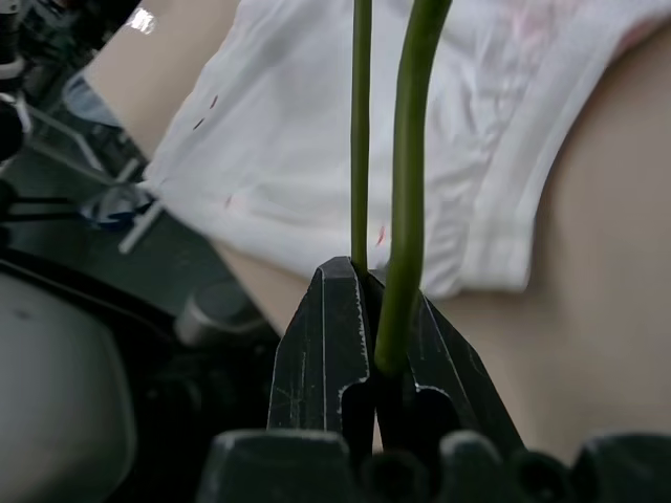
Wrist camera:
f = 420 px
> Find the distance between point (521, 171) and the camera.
6.9 inches
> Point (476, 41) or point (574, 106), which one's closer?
point (574, 106)
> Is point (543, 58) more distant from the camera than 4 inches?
yes
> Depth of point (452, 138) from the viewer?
7.9 inches
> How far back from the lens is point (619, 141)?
6.8 inches
